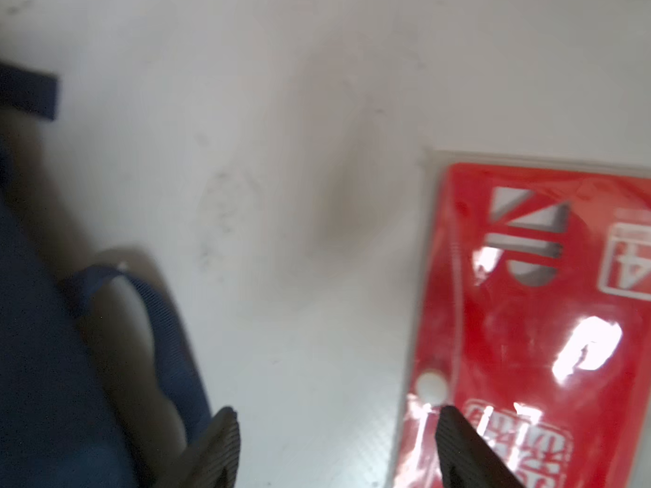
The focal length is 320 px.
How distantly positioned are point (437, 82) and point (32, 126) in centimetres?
25.9

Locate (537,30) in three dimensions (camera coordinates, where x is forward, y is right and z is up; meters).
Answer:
(0.117, 0.079, 0.074)

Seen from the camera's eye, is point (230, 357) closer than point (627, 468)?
No

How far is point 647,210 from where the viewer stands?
103mm

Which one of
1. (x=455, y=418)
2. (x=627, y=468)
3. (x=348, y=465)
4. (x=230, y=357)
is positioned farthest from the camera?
(x=230, y=357)

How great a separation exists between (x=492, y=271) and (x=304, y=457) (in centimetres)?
12.3

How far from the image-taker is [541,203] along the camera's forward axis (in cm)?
11.5

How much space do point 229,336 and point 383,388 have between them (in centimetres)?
8.4

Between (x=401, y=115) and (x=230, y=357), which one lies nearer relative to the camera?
(x=401, y=115)

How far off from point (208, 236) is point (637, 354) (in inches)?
7.33

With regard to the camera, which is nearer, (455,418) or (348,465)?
(455,418)

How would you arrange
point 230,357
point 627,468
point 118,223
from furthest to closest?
point 118,223 > point 230,357 > point 627,468

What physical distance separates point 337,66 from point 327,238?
0.239ft

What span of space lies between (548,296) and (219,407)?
0.548ft

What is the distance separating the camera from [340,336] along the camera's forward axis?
148 mm

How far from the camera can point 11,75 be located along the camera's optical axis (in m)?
0.21

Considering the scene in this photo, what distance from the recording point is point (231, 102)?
0.16 m

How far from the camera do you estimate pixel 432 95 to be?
0.13 meters

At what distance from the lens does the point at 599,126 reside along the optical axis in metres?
0.11

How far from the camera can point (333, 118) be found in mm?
145

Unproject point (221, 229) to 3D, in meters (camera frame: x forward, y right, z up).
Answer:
(0.169, -0.055, 0.007)

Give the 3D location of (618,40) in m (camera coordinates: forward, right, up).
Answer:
(0.109, 0.103, 0.066)

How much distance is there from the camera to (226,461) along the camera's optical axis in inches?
3.35
